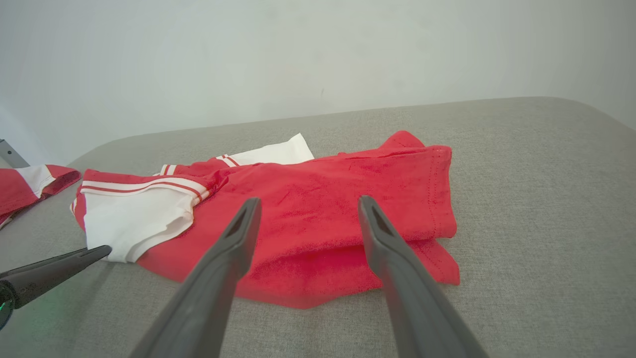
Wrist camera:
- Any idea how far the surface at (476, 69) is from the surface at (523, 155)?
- 34.7 cm
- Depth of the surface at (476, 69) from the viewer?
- 51.4 cm
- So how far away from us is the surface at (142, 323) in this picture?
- 21.0 cm
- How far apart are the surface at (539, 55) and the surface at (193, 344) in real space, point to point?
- 71.3 cm
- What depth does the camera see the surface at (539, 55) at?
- 47.3 cm
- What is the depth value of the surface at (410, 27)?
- 49.3 cm
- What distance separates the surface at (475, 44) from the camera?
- 48.7 cm
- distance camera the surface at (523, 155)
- 27.3 cm
